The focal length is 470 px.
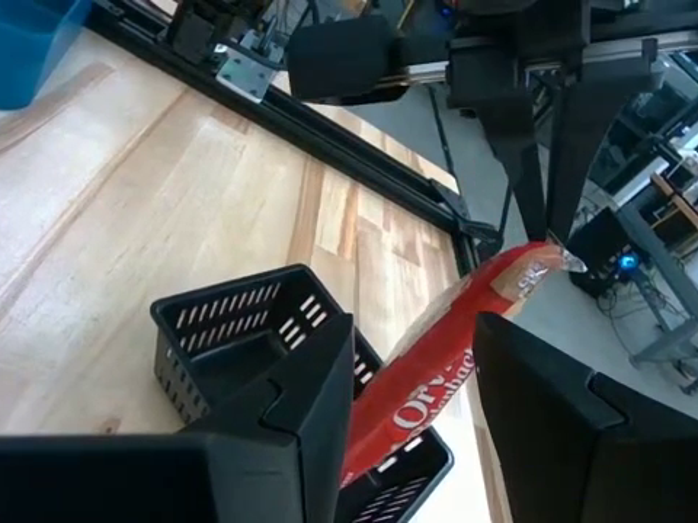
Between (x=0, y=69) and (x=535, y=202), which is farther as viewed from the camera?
(x=0, y=69)

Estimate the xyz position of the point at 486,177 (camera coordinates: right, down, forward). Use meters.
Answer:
(1.077, -0.654, 3.638)

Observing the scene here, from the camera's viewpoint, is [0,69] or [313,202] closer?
[0,69]

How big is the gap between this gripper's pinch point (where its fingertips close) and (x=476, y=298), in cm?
7.1

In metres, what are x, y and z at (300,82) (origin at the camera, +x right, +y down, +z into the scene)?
(-0.018, -0.067, 0.178)

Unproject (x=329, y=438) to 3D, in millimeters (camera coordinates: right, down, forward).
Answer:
(-3, 28, 76)

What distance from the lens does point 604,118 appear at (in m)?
0.158

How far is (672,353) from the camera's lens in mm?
2907

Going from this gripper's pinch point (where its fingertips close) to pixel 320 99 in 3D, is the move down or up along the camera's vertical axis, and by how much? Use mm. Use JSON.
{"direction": "up", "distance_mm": 79}

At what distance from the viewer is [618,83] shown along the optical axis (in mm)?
150

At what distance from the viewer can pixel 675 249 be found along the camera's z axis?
319.7cm

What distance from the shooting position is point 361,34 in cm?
17.0

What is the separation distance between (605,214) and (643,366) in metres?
1.060

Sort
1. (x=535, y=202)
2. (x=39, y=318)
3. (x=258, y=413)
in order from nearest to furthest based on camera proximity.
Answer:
1. (x=258, y=413)
2. (x=535, y=202)
3. (x=39, y=318)

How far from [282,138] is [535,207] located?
0.400 meters

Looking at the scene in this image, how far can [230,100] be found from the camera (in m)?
0.509

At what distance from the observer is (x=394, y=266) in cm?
48.3

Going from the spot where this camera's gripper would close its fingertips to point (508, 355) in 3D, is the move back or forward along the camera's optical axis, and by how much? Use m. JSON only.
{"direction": "back", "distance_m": 0.024}

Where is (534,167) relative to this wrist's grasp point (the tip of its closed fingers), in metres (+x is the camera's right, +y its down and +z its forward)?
(0.052, -0.054, 0.066)

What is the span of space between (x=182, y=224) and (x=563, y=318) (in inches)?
109.76

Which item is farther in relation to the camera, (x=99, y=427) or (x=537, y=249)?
(x=99, y=427)

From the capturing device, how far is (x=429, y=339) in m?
0.179

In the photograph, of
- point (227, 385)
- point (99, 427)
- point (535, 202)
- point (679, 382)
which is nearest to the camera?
point (535, 202)

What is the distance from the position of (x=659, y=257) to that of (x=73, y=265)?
10.799 ft

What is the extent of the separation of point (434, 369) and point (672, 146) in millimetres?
4110

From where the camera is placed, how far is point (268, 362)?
0.314 meters

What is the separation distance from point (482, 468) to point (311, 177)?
0.325 m
